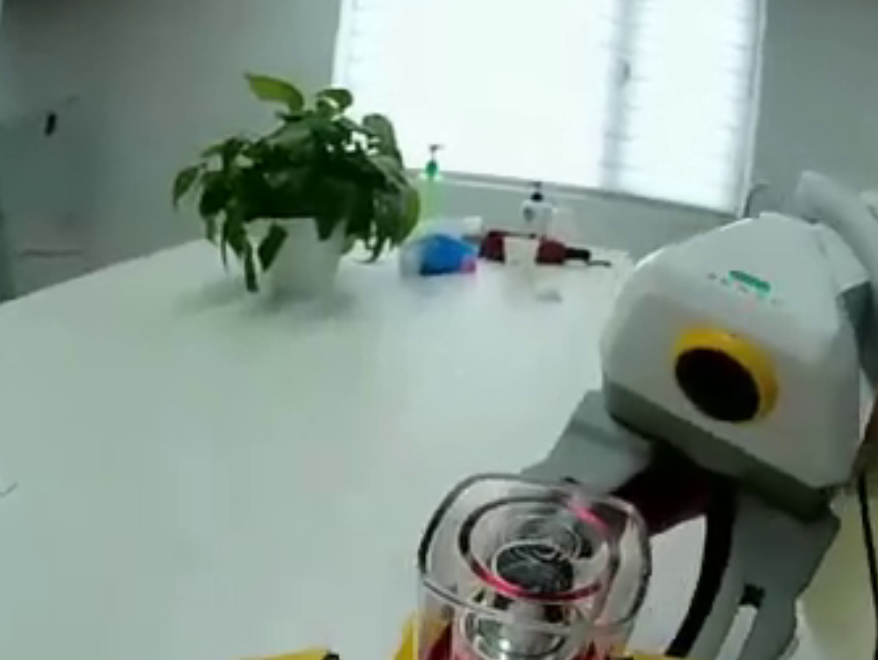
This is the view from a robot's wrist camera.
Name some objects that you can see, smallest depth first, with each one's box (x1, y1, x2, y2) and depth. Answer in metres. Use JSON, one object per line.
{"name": "green potted plant", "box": [173, 74, 418, 295], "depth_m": 0.722}
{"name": "blue object", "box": [402, 234, 478, 276], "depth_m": 1.078}

